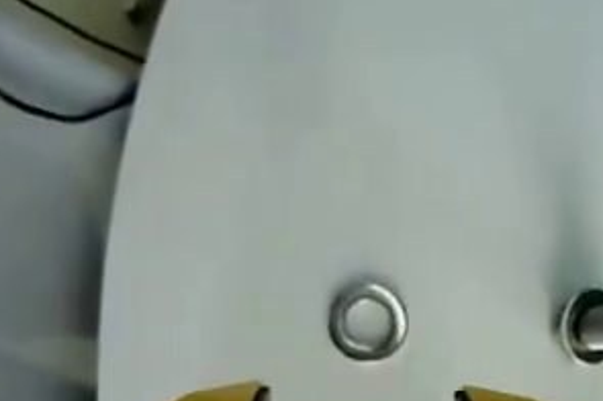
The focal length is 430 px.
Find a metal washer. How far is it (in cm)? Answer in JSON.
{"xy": [360, 291], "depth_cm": 19.2}
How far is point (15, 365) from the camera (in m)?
0.172
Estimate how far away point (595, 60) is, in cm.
22.7
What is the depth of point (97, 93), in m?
0.224
